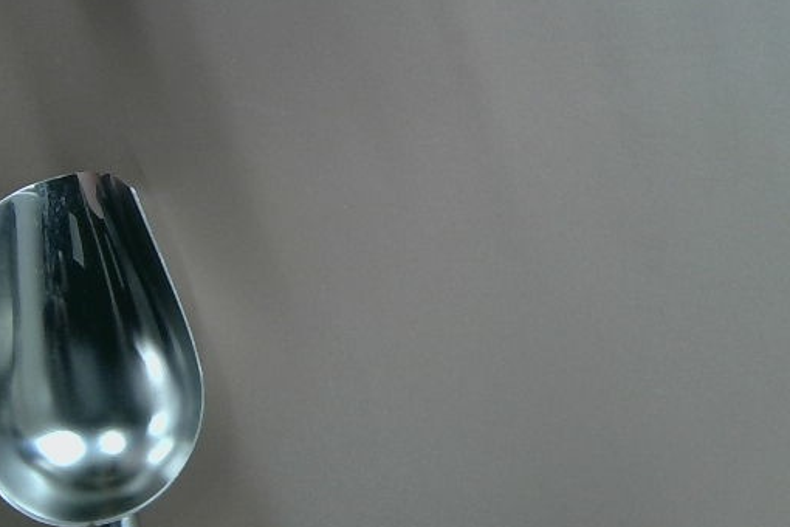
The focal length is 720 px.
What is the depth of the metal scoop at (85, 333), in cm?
30.3
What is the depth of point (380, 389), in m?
0.345
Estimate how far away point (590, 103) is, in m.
0.347
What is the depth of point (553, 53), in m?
0.345
